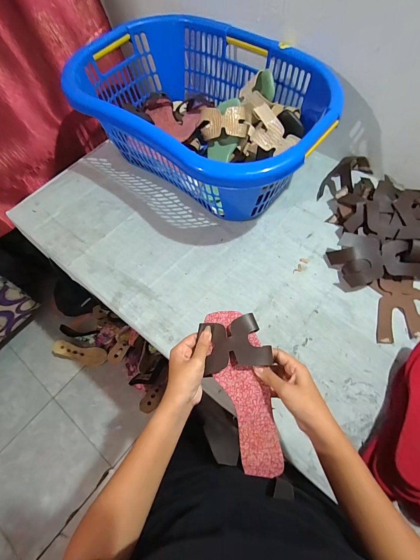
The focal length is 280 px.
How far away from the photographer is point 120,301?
0.609 m

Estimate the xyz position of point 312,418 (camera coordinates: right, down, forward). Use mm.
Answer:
(125, 169, 342)

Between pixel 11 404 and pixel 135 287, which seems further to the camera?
pixel 11 404

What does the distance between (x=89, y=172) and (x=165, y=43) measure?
39.4 centimetres

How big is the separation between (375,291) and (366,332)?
0.096m

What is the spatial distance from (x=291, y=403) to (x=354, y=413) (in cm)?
22.4

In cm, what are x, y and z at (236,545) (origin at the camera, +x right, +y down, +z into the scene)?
(2.2, 22.0, 23.3)

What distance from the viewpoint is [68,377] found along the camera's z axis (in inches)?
50.83

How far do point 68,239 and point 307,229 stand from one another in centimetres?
58.4

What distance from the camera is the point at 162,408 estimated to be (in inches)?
14.25

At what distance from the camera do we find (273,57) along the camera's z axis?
2.118 ft

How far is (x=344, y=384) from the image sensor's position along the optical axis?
20.48 inches

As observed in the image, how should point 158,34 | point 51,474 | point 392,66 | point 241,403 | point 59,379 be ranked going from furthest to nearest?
point 59,379, point 51,474, point 158,34, point 392,66, point 241,403

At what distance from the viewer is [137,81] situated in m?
0.781

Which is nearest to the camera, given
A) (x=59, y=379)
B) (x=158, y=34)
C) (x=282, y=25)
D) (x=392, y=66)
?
(x=392, y=66)

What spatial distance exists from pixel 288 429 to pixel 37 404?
1.207 metres

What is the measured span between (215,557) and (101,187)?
0.777 metres

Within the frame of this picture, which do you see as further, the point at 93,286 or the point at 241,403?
the point at 93,286

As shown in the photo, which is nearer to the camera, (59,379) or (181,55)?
(181,55)

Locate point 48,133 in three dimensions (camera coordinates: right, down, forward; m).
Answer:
(-0.493, -0.448, 0.859)

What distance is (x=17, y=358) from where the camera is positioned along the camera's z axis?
4.339ft

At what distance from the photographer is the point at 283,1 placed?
1.964 feet

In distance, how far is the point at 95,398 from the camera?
3.972 ft
